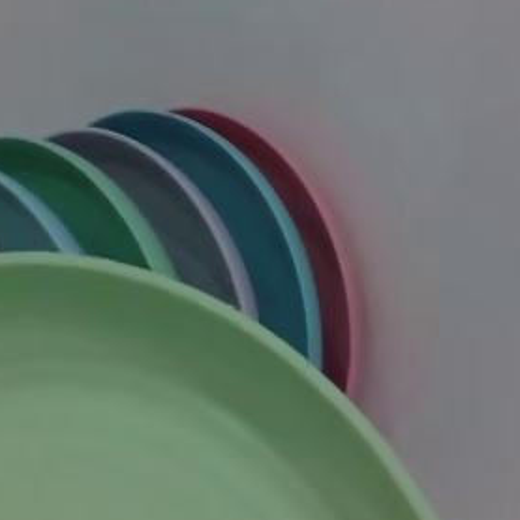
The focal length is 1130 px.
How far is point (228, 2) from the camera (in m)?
0.48
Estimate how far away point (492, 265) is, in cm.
43.3
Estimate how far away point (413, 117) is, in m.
0.43
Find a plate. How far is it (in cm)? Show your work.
Location: (260, 224)
Edge pixels: (146, 111), (318, 315)
Span in pixels = √((318 − 146)² + (315 − 111)²) = 267 px
Physical span ≈ 11.2 cm
Distance = focal length × physical span ÷ span in pixels = 1130 × 11.2 ÷ 267 = 47.4 cm
